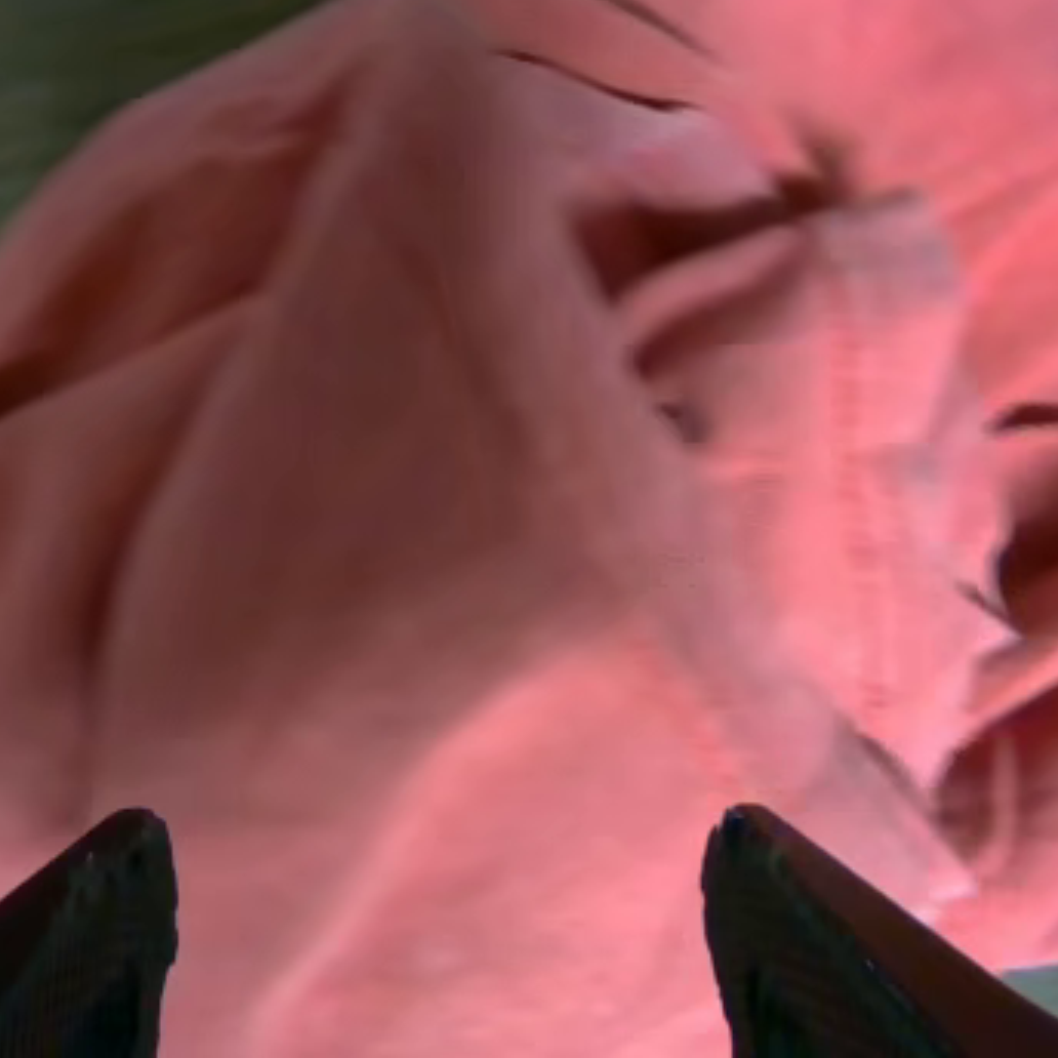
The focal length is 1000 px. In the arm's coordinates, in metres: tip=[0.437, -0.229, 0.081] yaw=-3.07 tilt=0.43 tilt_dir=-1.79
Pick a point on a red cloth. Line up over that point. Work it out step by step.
Red cloth: at (665, 395)
Going straight down, the gripper lands at: (404, 758)
Offset right in the image ≈ 0.038 m
Offset up in the image ≈ 0.047 m
Image right, in the arm's axes = (cos(yaw), sin(yaw)) = (cos(-3.07), sin(-3.07)) = (-0.997, -0.072)
Image up, in the arm's axes = (-sin(yaw), cos(yaw)) = (0.072, -0.997)
Move = offset right × image right + offset up × image up = 0.038 × (-0.997, -0.072) + 0.047 × (0.072, -0.997) = (-0.035, -0.050) m
New position = tip + move = (0.437, -0.229) + (-0.035, -0.050) = (0.402, -0.279) m
Distance to move = √((-0.035)² + (-0.050)²) = 0.061 m
Lined up to begin with (within 0.02 m)? 0.061 ≥ 0.02, so no
